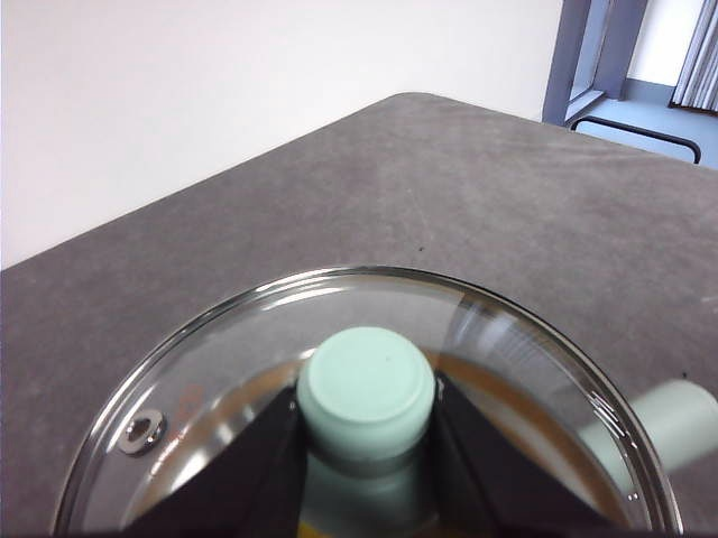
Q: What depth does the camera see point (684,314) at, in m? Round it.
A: 0.43 m
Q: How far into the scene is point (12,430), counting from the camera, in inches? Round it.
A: 14 in
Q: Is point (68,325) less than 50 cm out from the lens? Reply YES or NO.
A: YES
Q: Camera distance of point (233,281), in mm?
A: 469 mm
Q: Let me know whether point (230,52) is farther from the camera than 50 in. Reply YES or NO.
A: NO
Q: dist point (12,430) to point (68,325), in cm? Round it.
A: 10 cm
